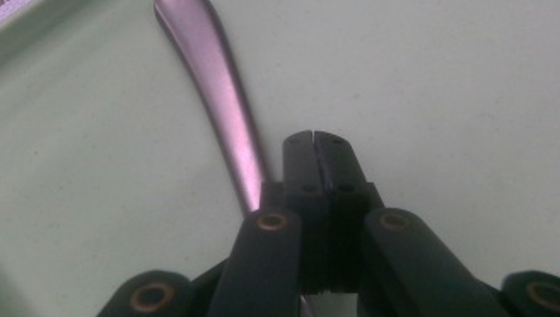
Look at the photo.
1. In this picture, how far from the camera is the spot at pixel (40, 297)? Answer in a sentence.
The spot at pixel (40, 297) is at a depth of 0.105 meters.
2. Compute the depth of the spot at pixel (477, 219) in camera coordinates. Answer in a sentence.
The depth at the spot at pixel (477, 219) is 0.116 meters.
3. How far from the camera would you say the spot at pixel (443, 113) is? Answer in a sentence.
The distance between the lens and the spot at pixel (443, 113) is 0.123 meters.
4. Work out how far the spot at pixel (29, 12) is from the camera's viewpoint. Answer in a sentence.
The z-distance from the camera to the spot at pixel (29, 12) is 0.113 meters.
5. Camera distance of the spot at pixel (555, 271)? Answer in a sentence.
The estimated depth of the spot at pixel (555, 271) from the camera is 0.114 meters.
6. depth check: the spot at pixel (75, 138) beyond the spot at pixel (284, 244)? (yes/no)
yes
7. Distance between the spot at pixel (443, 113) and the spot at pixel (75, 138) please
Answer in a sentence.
The vector from the spot at pixel (443, 113) to the spot at pixel (75, 138) has a length of 0.119 meters.
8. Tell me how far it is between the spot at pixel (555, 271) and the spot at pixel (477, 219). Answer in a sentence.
Between the spot at pixel (555, 271) and the spot at pixel (477, 219), the distance is 0.027 meters.
